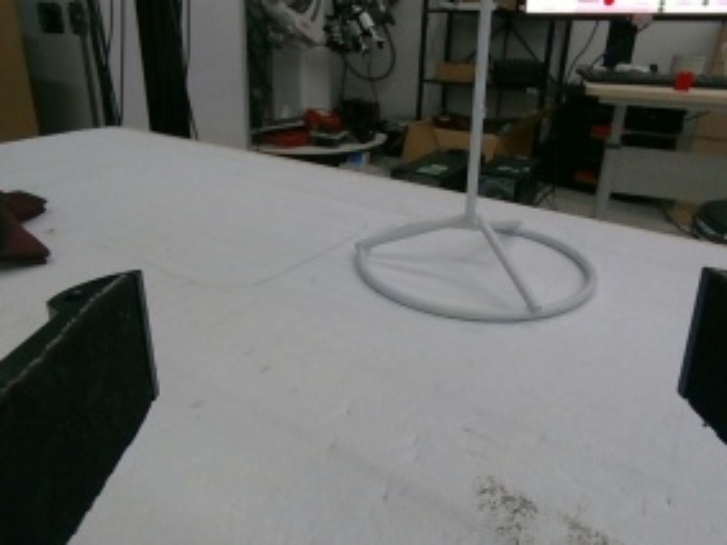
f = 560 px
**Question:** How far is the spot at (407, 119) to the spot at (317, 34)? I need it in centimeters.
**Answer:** 90.7

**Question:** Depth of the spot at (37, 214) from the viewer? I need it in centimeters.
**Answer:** 38.5

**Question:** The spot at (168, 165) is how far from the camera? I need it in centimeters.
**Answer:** 52.7

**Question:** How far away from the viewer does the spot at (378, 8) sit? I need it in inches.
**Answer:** 123.6

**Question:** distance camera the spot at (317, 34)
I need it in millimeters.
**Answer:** 2899

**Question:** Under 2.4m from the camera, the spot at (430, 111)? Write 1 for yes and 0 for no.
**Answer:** 0

